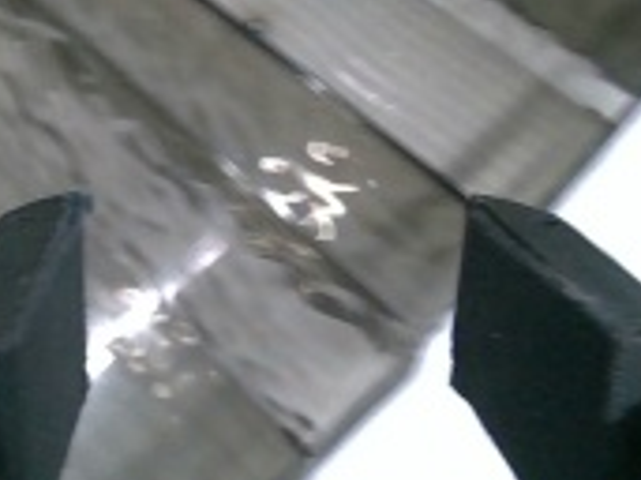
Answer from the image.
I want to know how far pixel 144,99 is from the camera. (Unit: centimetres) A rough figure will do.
roughly 19 cm

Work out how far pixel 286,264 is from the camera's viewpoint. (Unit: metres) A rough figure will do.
roughly 0.20 m

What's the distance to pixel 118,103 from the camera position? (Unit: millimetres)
roughly 200 mm

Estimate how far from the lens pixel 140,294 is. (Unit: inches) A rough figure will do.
roughly 10 in

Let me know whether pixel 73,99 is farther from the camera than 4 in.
yep

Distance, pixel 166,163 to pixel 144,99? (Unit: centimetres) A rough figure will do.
roughly 2 cm

